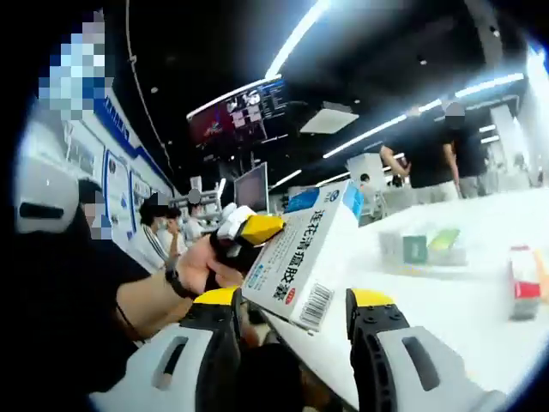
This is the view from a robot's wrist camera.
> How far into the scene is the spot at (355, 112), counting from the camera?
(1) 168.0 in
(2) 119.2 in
2
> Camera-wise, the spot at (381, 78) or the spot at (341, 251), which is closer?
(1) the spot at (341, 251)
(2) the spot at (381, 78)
1
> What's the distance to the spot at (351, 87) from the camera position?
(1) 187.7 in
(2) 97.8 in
2
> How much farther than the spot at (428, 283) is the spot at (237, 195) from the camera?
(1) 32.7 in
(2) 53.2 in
1
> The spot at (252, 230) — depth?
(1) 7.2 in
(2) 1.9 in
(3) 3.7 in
1
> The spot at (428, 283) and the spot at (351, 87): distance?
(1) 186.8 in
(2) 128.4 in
2
